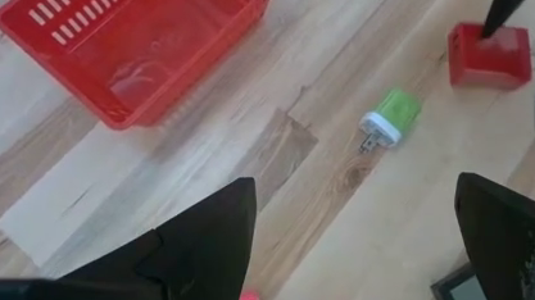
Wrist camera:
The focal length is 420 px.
Q1. What left/right and up/down correction puts the red basket seen at (141, 5) dead ahead of the jaws (cm)?
A1. For the TCP to aim directly at the red basket seen at (141, 5), the required in-plane correction is 15.4 cm left and 3.1 cm up.

Q2. Work out how far the red basket seen at (141, 5) is from the camera's viewpoint. [cm]
A2. The camera depth at the red basket seen at (141, 5) is 32.5 cm.

